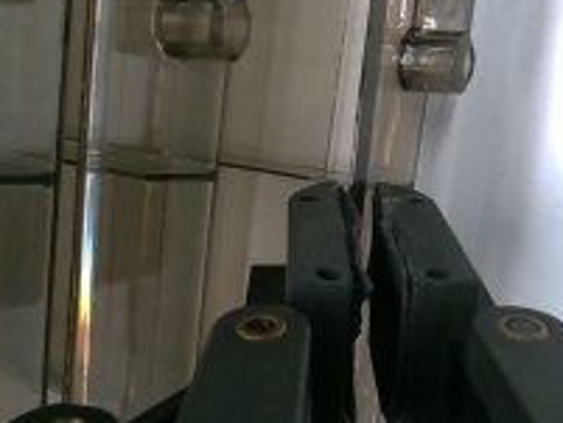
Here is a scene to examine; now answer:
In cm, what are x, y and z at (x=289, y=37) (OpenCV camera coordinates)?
(0.2, -3.7, 13.2)

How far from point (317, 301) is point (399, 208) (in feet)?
0.085

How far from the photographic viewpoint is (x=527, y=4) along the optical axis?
0.114 metres

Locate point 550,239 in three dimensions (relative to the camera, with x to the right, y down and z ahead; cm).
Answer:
(5.2, 0.5, 11.4)

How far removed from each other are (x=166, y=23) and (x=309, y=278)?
42 mm

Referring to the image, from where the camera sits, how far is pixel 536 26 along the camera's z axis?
0.371ft

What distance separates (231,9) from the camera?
0.282ft

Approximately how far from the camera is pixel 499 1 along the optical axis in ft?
0.380

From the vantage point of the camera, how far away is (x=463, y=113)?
0.395 ft

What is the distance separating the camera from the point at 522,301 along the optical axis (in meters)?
0.118

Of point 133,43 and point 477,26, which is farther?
point 477,26

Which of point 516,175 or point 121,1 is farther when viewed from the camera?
point 516,175

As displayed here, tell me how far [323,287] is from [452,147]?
0.056m

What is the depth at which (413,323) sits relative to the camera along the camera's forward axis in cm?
7.7

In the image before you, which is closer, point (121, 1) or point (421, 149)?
point (121, 1)

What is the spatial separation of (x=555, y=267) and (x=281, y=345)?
0.230 feet

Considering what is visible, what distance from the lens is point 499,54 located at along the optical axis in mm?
117

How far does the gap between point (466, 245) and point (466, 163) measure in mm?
17

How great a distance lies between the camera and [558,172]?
113 mm

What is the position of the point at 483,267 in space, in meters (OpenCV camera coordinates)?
(0.041, 0.011, 0.121)
